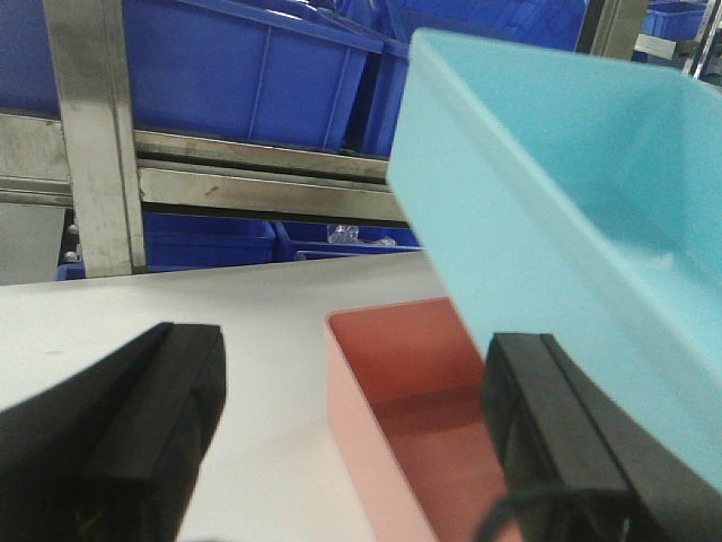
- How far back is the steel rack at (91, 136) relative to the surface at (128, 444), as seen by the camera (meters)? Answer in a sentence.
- The steel rack at (91, 136) is farther by 0.445 m.
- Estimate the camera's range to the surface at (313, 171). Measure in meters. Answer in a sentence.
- The depth is 0.714 m.
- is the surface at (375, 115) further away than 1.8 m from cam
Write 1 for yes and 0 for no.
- 0
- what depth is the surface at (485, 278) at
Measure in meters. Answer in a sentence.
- The surface at (485, 278) sits about 0.271 m away.
